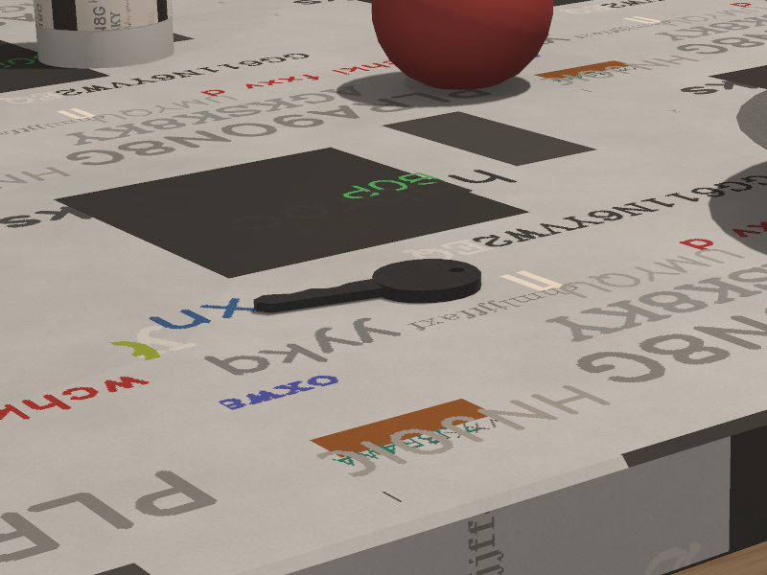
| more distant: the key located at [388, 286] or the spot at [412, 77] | spot at [412, 77] |
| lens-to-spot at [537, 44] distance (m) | 0.747 |
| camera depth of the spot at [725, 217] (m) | 0.587 |
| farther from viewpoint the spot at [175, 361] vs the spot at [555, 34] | spot at [555, 34] |
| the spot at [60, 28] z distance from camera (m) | 0.823 |
